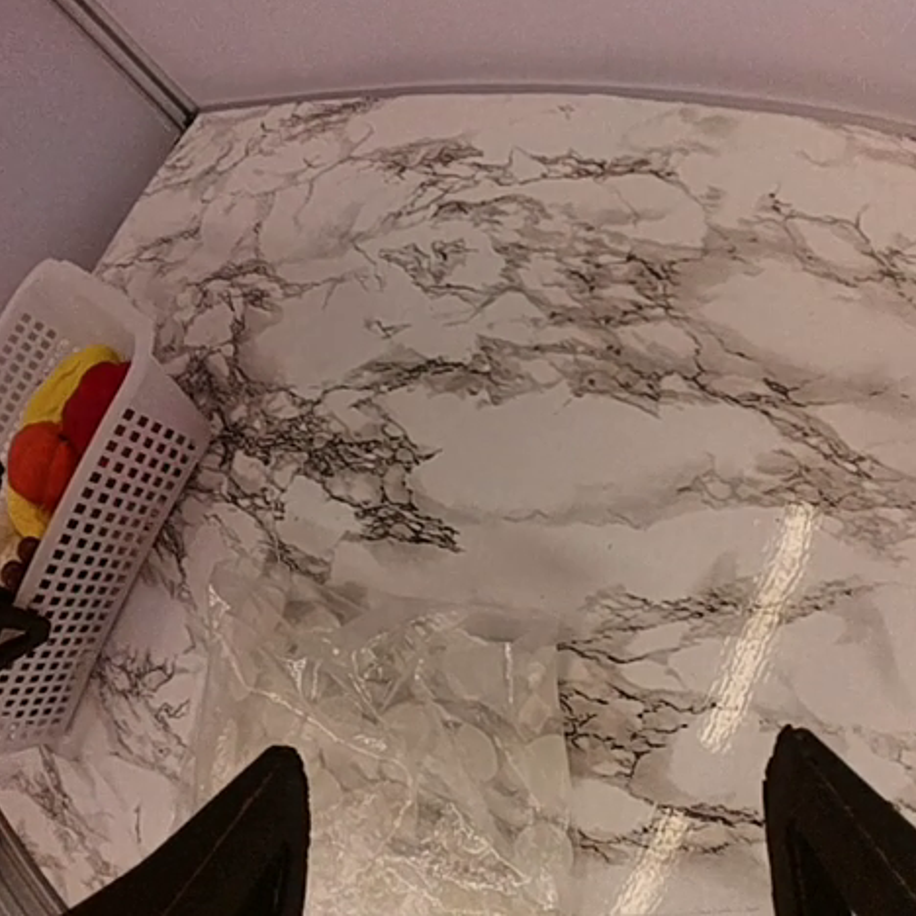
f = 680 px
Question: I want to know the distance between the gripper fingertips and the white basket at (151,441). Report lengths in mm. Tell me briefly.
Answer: Close to 364 millimeters.

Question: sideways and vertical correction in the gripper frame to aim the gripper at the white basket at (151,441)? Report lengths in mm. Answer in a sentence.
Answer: Shift 228 millimeters left and 75 millimeters down.

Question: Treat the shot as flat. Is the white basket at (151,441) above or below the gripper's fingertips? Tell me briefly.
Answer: In the shot, the white basket at (151,441) is above the gripper's fingertips.

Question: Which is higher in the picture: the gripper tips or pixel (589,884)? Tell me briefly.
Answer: In the picture, the gripper tips appear higher than pixel (589,884).

